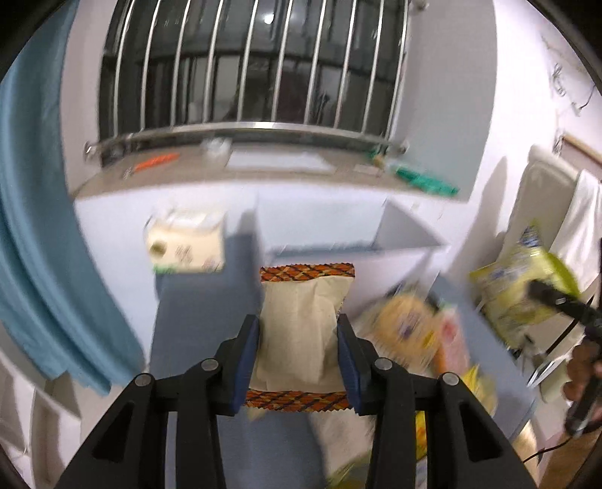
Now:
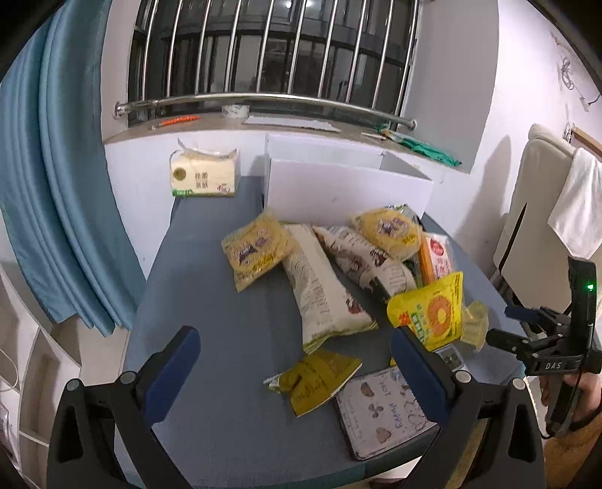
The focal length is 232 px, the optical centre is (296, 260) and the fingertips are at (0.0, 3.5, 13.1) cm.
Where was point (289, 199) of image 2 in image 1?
[292, 299]
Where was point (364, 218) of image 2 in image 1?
[380, 320]
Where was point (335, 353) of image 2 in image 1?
[361, 483]
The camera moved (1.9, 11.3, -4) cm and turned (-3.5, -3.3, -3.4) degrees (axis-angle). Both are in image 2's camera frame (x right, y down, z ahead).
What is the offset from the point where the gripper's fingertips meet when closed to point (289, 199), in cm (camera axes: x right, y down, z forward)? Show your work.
In image 1: (292, 299)
Lens distortion: small
Corrected for the turn = (292, 299) rotated by (3.5, 3.3, 3.4) degrees = (303, 285)
Disparity in y = 285 - 199 = 86 px
Pixels from centre = 285 - 260 = 25 px
Depth = (focal length * move down - pixels from centre * move ahead) / disparity = (232 * 11.3 - 25 * (-4)) / 86 = (2621.6 - (-100)) / 86 = 2721.6 / 86 = 31.6 cm
Right of the camera ≈ -1.0 cm
Down from the camera ≈ -8.5 cm
Offset = (right, down, depth) - fingertips = (-1.0, -8.5, 31.6) - (0.0, 3.5, 13.1) = (-1.0, -12.0, 18.5) cm
Between the fingers? no
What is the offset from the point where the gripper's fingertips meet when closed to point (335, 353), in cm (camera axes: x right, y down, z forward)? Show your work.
In image 1: (361, 483)
Lens distortion: too large to triangulate
Estimated depth ≈ 17.1 cm
Right of the camera ≈ 3.0 cm
Down from the camera ≈ 7.4 cm
Offset = (right, down, depth) - fingertips = (3.0, 7.4, 17.1) - (0.0, 3.5, 13.1) = (3.0, 3.9, 4.0) cm
Between the fingers? no
